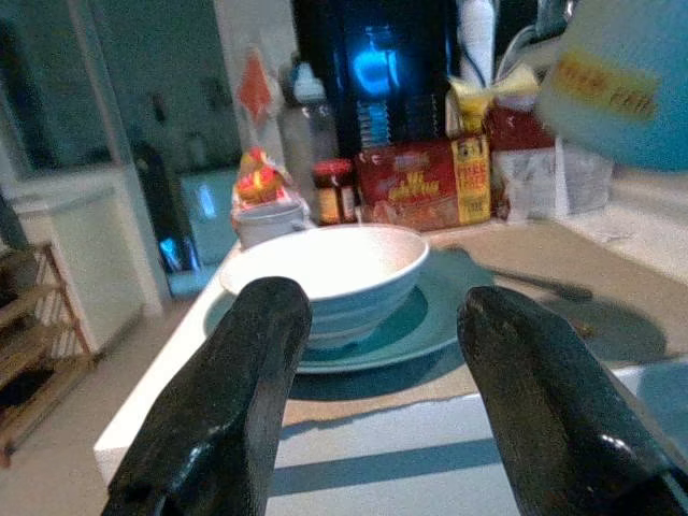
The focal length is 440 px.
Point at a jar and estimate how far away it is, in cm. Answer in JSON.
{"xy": [333, 174], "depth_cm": 61.9}
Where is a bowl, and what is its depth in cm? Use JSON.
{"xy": [357, 271], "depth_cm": 37.6}
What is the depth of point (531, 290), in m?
0.38
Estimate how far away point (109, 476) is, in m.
0.26
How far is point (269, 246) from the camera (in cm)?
38.2
